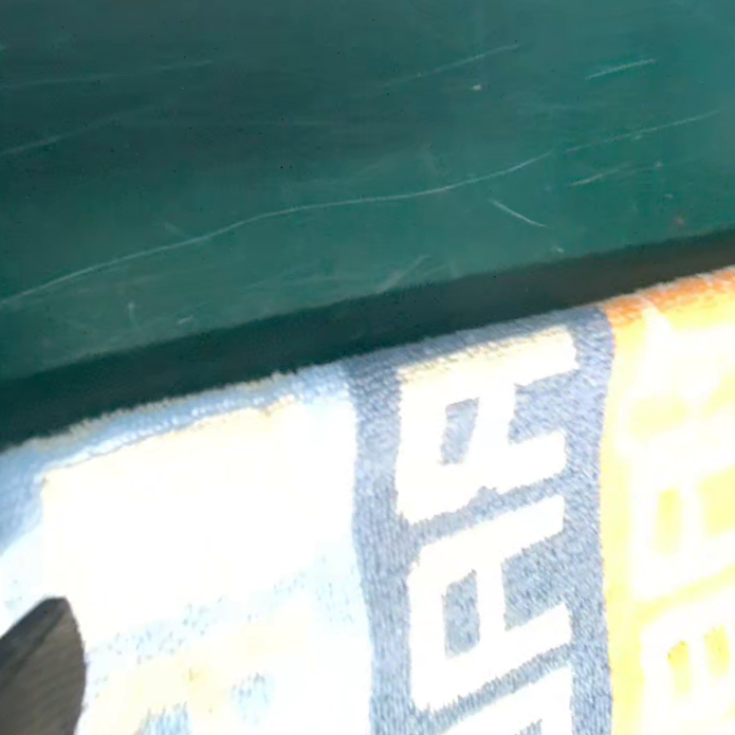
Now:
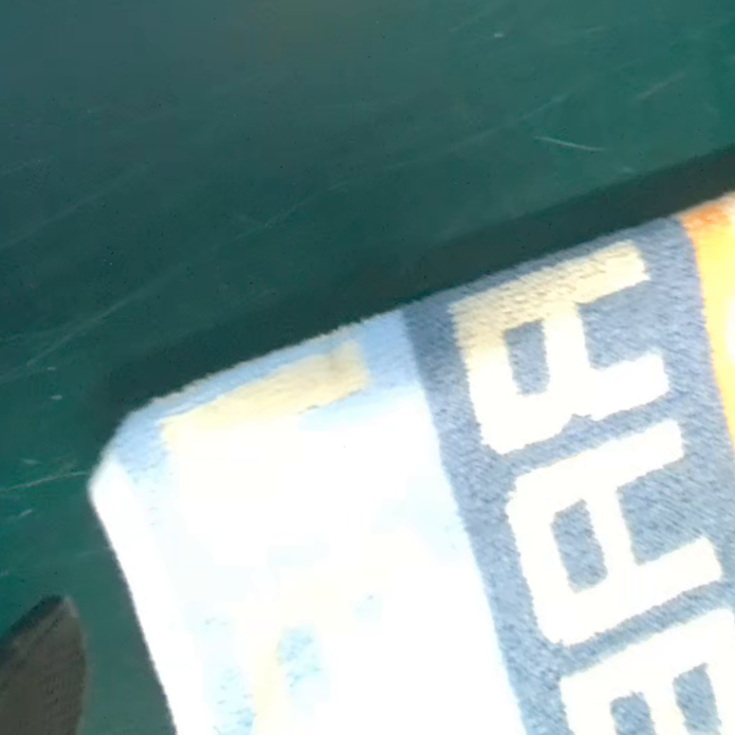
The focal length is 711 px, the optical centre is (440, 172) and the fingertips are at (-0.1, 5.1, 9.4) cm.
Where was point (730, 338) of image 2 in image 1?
[618, 425]
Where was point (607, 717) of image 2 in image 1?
out of view
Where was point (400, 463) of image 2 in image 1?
[306, 534]
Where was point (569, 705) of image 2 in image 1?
out of view
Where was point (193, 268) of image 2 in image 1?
[97, 282]
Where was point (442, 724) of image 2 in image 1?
out of view
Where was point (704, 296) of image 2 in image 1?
[610, 386]
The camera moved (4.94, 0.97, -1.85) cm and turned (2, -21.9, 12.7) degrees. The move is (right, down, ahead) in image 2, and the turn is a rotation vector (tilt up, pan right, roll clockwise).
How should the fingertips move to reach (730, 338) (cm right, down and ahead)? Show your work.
Same point in image 1: (618, 425)
Lens distortion: small
Corrected for the turn = (618, 425) rotated by (-2, 21.9, -12.7) degrees = (1032, 421)
Parallax in x = 1032 - 730 = 302 px
Pixels from centre = 1032 - 440 = 592 px
Depth = (focal length * move right - pixels from centre * move ahead) / parallax = (711 * 4.94 - 592 * (-1.85)) / 302 = (3512.34 - (-1095.2)) / 302 = 4607.54 / 302 = 15.3 cm
Right of the camera: about 6.2 cm
Down from the camera: about 3.3 cm
From the fingertips = (right, down, depth) - fingertips = (6.2, 3.3, 15.3) - (-0.1, 5.1, 9.4) = (6.3, -1.8, 5.9) cm
If I closed now, would that point be between the fingertips? no
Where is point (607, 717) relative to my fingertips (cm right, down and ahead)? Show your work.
Same point in image 1: out of view, so can't triangulate
Estimated depth: about 15.2 cm
Right of the camera: about 3.6 cm
Down from the camera: about 10.9 cm
From the fingertips = (right, down, depth) - fingertips = (3.6, 10.9, 15.2) - (-0.1, 5.1, 9.4) = (3.7, 5.8, 5.8) cm
If I closed now, would that point be between the fingertips? no
